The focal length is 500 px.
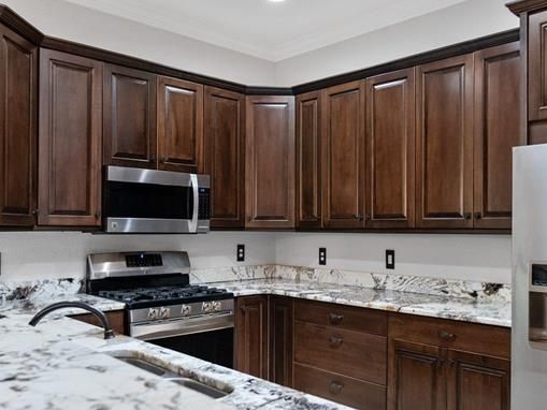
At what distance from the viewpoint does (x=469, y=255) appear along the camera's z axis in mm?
3087

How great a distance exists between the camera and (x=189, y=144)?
3658 mm

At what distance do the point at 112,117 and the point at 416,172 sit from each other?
1934 millimetres

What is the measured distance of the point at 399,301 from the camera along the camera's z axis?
295 cm

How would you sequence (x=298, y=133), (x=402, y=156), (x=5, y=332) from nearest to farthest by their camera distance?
(x=5, y=332), (x=402, y=156), (x=298, y=133)

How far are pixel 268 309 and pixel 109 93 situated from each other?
5.76 feet

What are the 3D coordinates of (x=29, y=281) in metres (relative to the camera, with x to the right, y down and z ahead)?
(-1.48, 0.48, 3.26)

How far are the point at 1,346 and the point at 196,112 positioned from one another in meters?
2.85

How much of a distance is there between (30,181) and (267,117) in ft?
5.64

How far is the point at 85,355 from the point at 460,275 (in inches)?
106

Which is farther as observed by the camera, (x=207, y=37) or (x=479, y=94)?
(x=207, y=37)

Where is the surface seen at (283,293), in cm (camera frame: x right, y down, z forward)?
(8, 62, 349)

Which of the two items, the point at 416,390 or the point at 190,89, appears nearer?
the point at 416,390

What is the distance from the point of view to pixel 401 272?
3488 millimetres

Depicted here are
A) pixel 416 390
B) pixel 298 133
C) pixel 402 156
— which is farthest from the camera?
pixel 298 133

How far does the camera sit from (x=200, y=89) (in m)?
3.73

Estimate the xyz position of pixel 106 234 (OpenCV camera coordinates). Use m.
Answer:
(-1.10, 0.21, 3.53)

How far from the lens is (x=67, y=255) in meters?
3.43

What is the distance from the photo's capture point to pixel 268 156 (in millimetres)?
3922

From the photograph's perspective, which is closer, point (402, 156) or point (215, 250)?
point (402, 156)

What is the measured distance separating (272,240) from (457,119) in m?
2.08

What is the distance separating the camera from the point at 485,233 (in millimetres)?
2723

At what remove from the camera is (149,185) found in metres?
3.38
